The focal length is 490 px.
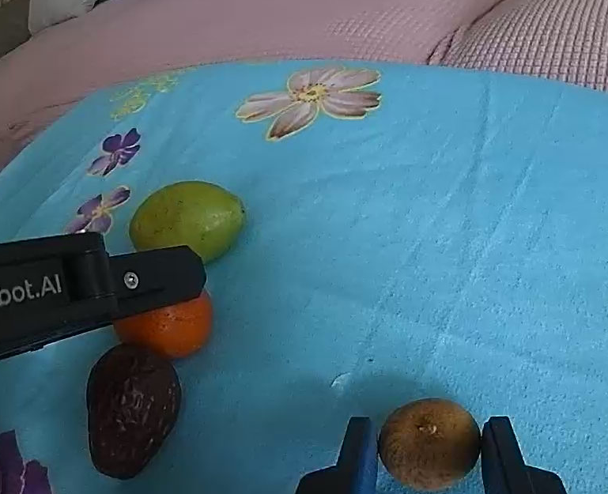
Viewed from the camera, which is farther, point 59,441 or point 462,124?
point 462,124

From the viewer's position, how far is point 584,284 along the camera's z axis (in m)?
0.144

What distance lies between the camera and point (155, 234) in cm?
19.9

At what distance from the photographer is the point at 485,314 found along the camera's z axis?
0.489 ft

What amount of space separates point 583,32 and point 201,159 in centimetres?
28.3

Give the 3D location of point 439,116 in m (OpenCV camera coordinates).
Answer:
(0.066, -0.067, 0.233)

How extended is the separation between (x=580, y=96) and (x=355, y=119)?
4.81 inches

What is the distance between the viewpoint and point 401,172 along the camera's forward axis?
8.27 inches

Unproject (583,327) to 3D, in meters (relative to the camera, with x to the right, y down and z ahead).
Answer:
(0.088, 0.025, 0.134)

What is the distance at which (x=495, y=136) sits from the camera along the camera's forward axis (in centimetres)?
21.1

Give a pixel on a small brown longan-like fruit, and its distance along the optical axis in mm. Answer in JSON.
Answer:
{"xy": [428, 444], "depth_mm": 109}

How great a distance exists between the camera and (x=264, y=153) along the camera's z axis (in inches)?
9.90

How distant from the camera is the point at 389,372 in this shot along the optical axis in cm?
14.6

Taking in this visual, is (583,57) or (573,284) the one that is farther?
(583,57)

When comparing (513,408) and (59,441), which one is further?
(59,441)

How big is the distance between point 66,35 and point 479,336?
44.46 inches

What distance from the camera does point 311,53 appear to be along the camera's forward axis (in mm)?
397

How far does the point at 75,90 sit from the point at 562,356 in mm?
682

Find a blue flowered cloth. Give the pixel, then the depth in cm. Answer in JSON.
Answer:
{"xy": [546, 239], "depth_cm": 16.2}
